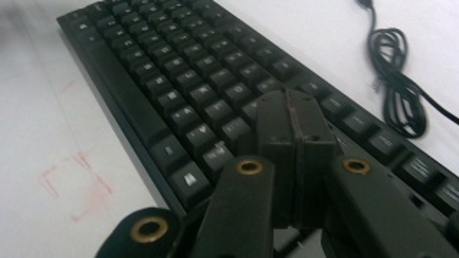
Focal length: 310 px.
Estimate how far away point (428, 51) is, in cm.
26.8
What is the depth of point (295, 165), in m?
0.08
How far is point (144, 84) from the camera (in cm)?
21.8
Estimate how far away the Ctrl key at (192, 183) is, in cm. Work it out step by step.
Actual size ~ 1.7 cm
Edge pixels: (177, 195), (203, 175)
Size in the image = sqrt((203 - 177)**2 + (195 - 175)**2) = 33 px
Depth = focal length * actual size / size in the image = 310 * 1.7 / 33 = 16.0 cm
